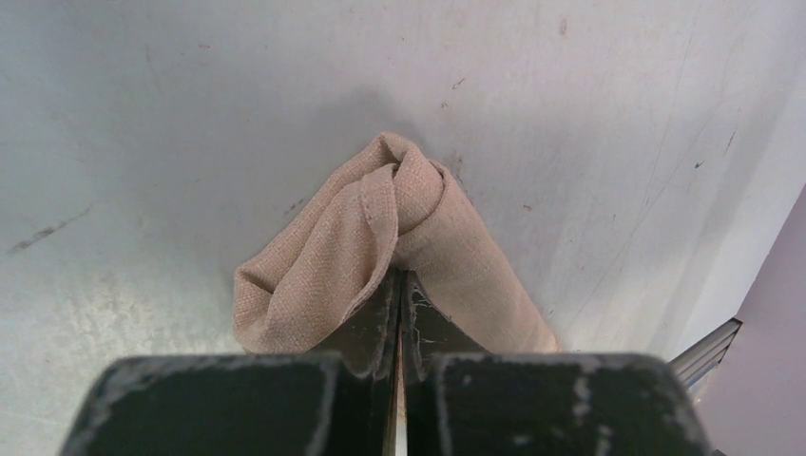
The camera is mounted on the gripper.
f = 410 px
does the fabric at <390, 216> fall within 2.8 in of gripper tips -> Yes.
